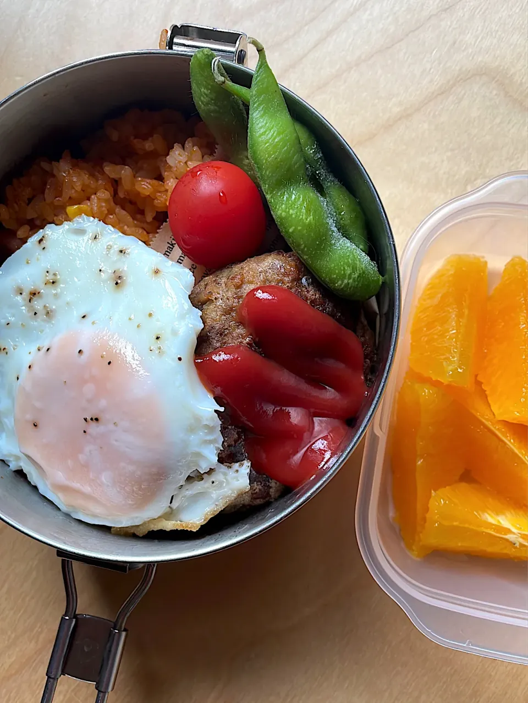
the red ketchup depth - 23.0 cm
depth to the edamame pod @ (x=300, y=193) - 22.7 cm
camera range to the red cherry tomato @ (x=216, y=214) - 23.4 cm
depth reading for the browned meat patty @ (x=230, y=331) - 23.2 cm
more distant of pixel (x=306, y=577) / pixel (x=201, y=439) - pixel (x=306, y=577)
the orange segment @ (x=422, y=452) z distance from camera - 25.5 cm
